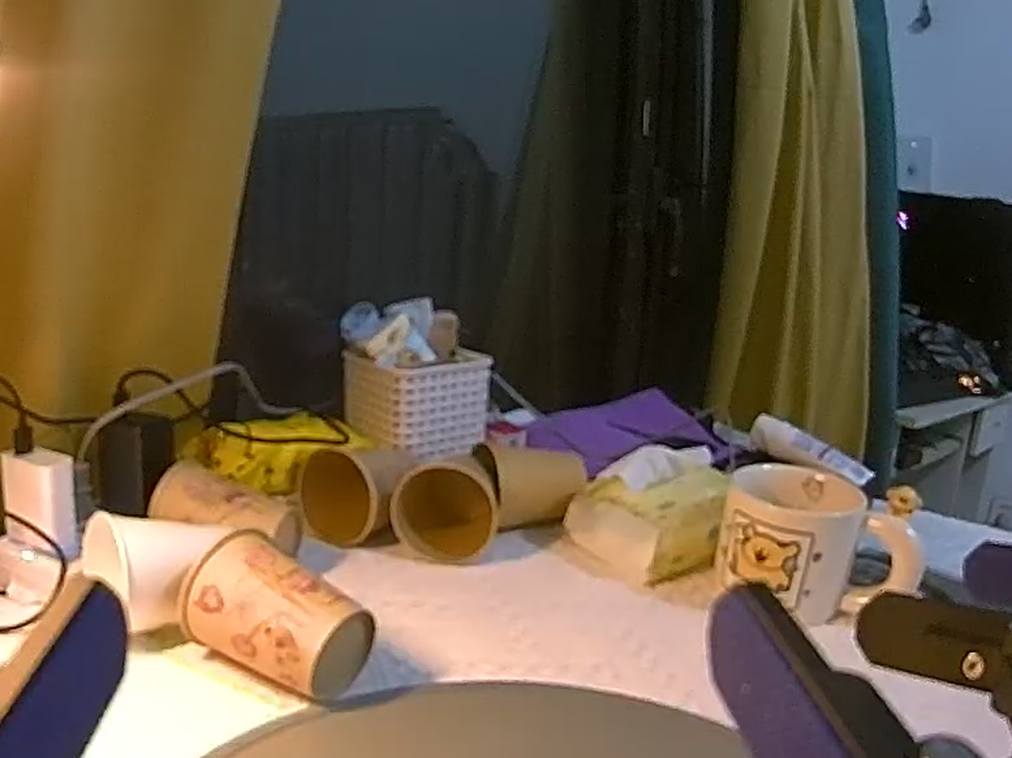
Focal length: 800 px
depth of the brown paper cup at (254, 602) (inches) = 14.9
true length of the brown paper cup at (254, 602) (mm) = 99
